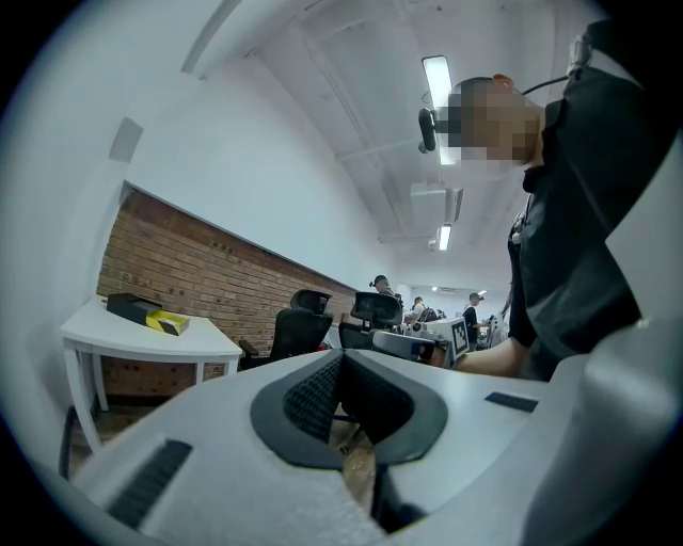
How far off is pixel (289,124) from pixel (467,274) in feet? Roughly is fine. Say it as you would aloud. Sixteen feet
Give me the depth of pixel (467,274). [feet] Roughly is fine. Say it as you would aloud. Twelve feet
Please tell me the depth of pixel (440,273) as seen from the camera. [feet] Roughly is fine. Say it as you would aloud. Thirteen feet
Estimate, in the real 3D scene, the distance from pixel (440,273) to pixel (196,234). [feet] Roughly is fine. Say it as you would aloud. Sixteen feet
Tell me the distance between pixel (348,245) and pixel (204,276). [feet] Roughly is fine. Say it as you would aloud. Six feet
